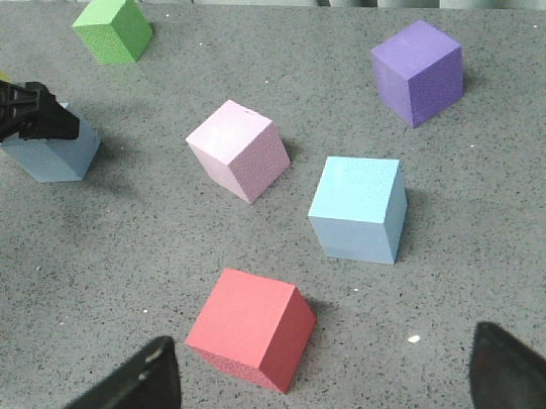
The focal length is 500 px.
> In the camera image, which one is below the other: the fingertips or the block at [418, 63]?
The fingertips appear below the block at [418, 63] in the camera image.
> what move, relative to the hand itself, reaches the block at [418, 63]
Approximately 8.1 centimeters right, 5.5 centimeters up and 36.9 centimeters forward.
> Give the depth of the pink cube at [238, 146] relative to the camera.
About 43.8 centimeters.
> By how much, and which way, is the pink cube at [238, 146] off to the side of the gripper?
For the pink cube at [238, 146]: 7.7 centimeters left.
